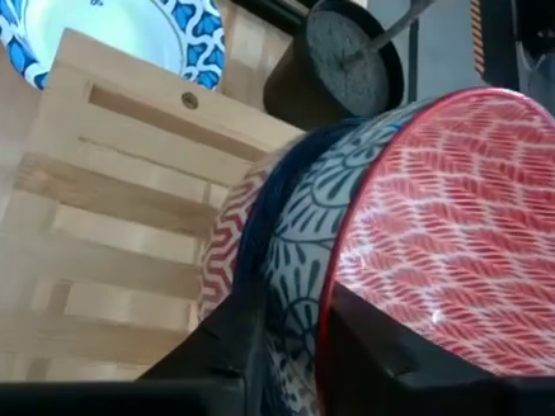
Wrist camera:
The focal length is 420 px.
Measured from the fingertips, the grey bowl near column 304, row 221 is 25 mm away.
